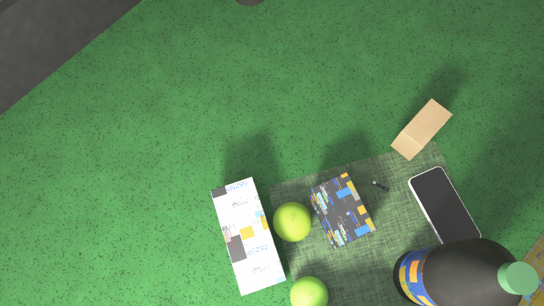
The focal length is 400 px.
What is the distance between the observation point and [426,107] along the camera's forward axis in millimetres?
677

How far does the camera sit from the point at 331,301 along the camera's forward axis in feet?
2.192

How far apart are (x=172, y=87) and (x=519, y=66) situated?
0.678m

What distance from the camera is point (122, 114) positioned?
0.784m

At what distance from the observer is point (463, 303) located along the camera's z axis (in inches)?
17.22

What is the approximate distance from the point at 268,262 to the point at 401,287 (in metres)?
0.219

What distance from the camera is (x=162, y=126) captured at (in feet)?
2.535

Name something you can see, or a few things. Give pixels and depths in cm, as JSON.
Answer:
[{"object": "box", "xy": [420, 129], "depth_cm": 66.6}, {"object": "phone", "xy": [443, 206], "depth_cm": 69.8}, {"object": "bottle", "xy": [465, 277], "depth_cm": 42.9}]

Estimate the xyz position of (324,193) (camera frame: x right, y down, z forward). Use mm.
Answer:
(82, 63, 629)

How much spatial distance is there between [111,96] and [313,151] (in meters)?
0.409

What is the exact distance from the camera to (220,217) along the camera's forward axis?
0.617m

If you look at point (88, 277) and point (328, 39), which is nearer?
point (88, 277)

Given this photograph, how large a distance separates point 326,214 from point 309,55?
345mm

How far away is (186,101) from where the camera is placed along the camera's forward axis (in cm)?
78.6

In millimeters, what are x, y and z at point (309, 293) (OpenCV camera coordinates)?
(57, 216, 620)

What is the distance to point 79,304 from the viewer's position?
685 mm

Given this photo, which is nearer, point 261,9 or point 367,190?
point 367,190

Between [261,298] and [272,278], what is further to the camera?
[261,298]
